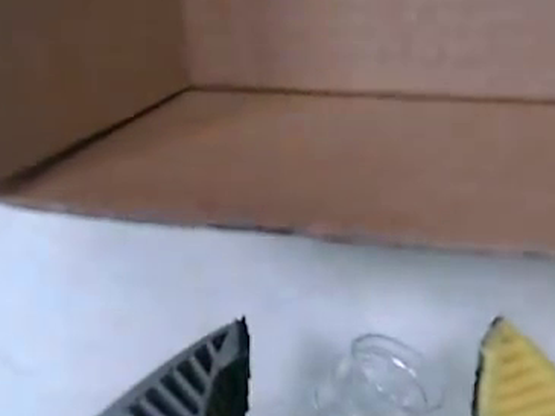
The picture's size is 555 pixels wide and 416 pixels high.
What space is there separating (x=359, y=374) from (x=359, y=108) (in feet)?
0.18

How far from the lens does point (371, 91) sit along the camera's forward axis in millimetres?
120

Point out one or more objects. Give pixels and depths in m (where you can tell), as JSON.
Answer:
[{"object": "desk", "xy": [0, 328], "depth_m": 0.158}, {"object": "cardboard box", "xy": [426, 176]}]

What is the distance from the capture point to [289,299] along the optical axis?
14.0 cm

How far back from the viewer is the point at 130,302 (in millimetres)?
149

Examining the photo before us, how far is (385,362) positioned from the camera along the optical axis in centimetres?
13.6

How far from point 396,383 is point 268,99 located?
63 millimetres

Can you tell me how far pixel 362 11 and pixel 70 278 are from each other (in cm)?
8.4

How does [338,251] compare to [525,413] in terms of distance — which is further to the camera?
[338,251]

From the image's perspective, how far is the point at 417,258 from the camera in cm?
13.1

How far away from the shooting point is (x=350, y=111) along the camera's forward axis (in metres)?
0.11

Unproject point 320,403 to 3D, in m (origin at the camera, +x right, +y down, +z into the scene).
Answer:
(0.009, 0.041, 0.143)

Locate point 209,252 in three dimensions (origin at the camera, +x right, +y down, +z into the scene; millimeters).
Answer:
(-14, 9, 141)

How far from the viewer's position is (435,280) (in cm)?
13.1

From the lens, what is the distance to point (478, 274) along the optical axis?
0.422 feet

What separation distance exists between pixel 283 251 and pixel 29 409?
0.08 meters

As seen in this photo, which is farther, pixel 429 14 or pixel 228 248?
pixel 228 248
